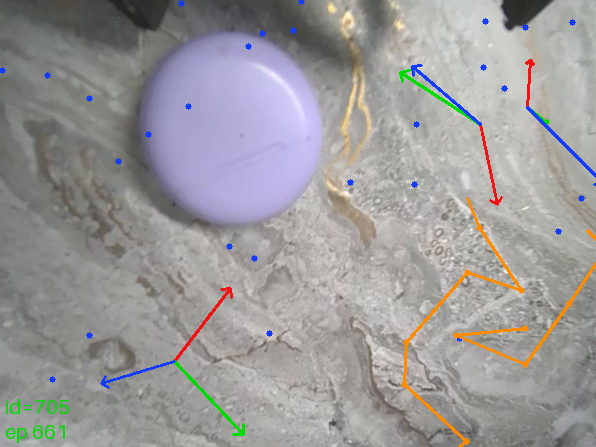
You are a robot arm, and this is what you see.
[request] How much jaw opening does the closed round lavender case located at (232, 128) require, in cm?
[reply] The closed round lavender case located at (232, 128) is approximately 4.7cm in width.
